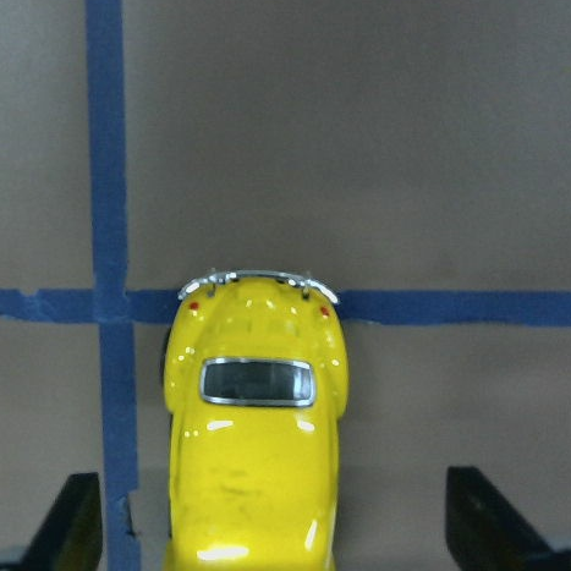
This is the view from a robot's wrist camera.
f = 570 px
<question>TCP to the yellow beetle car, side/vertical/depth components in centimetres?</question>
<answer>Left: 0.5 centimeters / up: 3.9 centimeters / back: 2.7 centimeters</answer>
